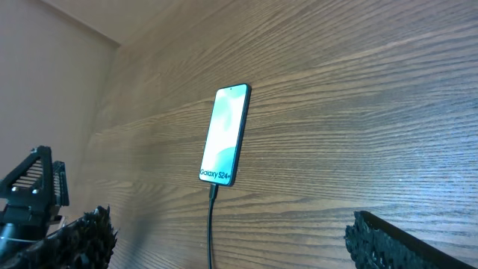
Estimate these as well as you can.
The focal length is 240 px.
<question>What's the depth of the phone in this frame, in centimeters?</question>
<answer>36cm.</answer>
